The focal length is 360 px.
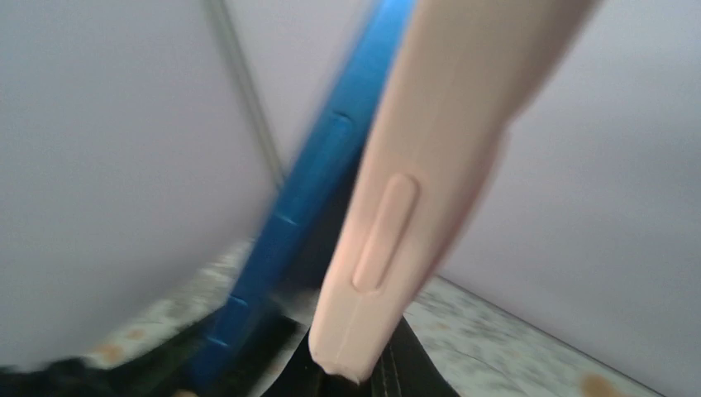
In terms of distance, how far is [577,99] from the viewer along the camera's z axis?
29.7 cm

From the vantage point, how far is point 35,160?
487 millimetres

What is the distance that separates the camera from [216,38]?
1.983 feet

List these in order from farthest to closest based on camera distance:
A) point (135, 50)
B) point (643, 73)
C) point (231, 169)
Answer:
point (231, 169) > point (135, 50) > point (643, 73)

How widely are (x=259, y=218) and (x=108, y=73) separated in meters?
0.40

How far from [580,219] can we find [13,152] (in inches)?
27.43

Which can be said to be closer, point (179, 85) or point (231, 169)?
point (179, 85)

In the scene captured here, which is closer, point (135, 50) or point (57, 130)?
point (57, 130)

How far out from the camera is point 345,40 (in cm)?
44.2

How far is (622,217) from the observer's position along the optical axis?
0.33 metres

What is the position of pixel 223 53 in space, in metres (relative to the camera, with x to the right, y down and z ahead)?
(-0.226, -0.261, 0.622)

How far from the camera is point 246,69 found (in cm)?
64.5

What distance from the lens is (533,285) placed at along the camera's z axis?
1.494 feet

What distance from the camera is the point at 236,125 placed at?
0.69 meters

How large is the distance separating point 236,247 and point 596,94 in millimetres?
636

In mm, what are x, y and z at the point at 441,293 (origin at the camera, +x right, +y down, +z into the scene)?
(140, 143, 554)

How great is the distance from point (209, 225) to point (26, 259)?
280mm

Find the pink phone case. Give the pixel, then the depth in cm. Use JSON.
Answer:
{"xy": [414, 183], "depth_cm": 3.9}
